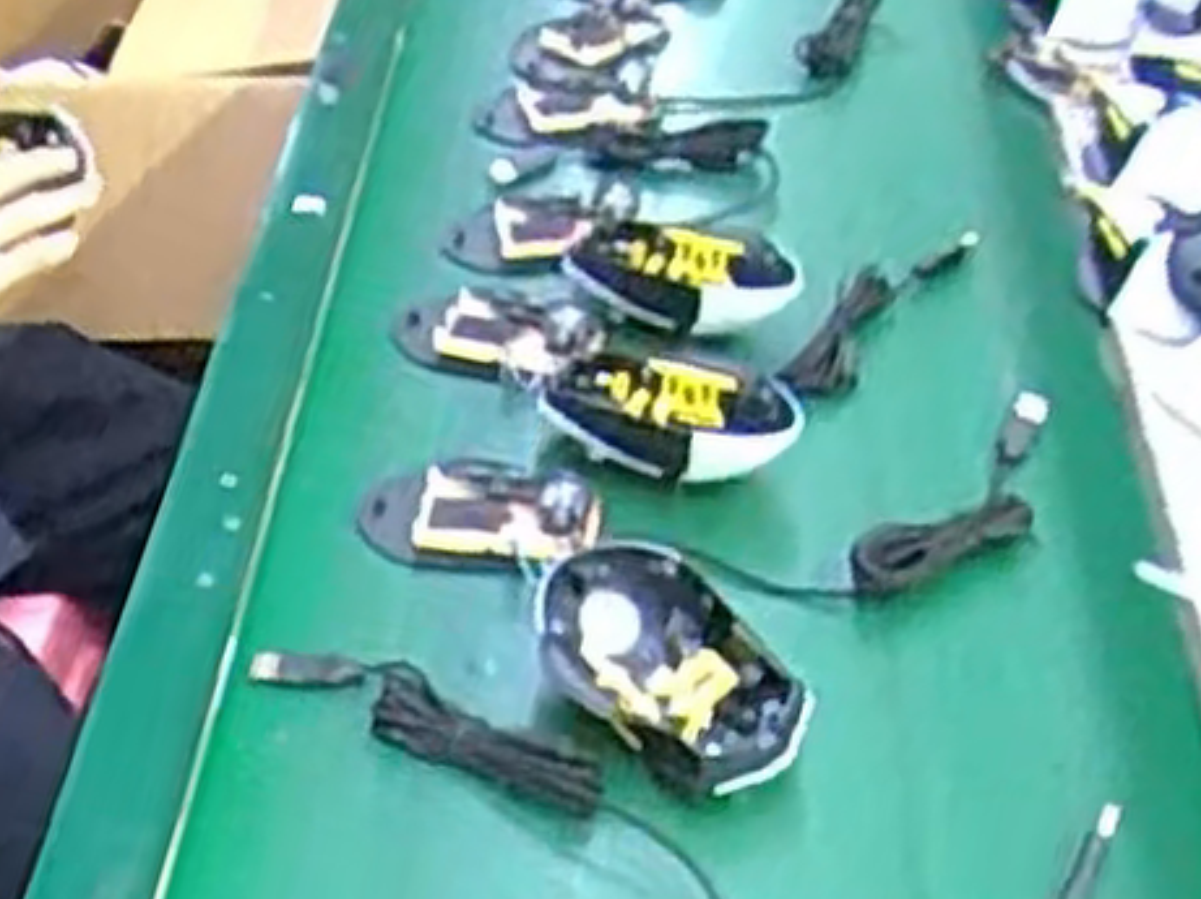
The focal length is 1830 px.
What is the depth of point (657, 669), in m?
0.714
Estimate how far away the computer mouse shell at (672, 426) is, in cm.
84.7
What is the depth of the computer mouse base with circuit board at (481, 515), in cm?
82.0
